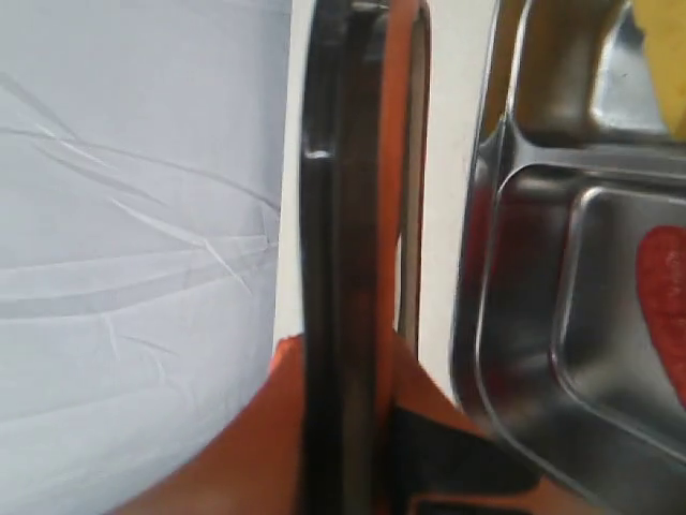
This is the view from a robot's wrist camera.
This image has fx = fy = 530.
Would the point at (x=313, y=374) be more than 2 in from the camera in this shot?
Yep
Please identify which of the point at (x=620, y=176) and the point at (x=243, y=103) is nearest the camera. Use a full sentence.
Comparing how far the point at (x=620, y=176) and the point at (x=243, y=103) are from the camera, the nearer is the point at (x=620, y=176).
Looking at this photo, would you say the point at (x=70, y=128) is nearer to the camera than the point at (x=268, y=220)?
Yep
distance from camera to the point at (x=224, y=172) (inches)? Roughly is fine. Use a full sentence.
From where the picture was taken, the point at (x=224, y=172) is about 22 in away.
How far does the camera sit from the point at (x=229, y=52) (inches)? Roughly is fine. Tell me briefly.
The depth at the point at (x=229, y=52) is 22 in.
